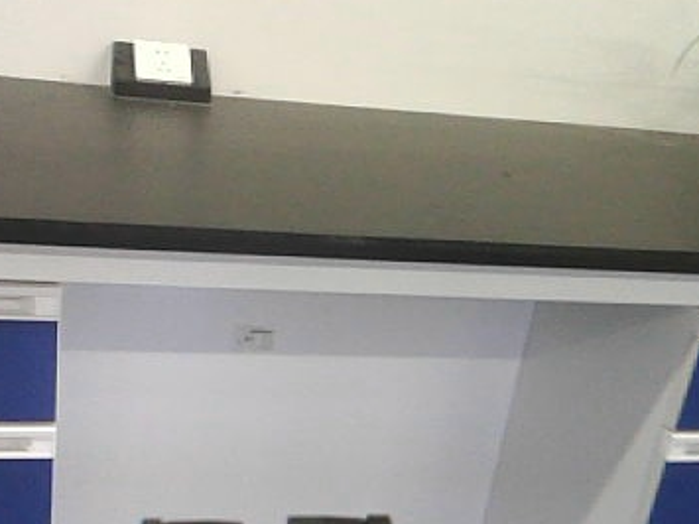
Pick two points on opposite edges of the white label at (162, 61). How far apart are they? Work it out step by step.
Real size ≈ 8.4 cm
Opposite edges: (135, 60), (190, 64)
Size in pixels = √((190 - 135)² + (64 - 60)²) = 55 px
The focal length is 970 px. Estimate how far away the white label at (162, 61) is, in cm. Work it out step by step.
Distance from the camera = focal length · real size / size in pixels = 970 · 8.4 / 55 = 148.1 cm
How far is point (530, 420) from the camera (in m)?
1.437
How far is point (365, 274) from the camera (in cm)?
97.3
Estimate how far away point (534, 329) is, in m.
1.436
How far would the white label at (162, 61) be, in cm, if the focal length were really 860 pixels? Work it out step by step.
Distance from the camera = focal length · real size / size in pixels = 860 · 8.4 / 55 = 131.3 cm
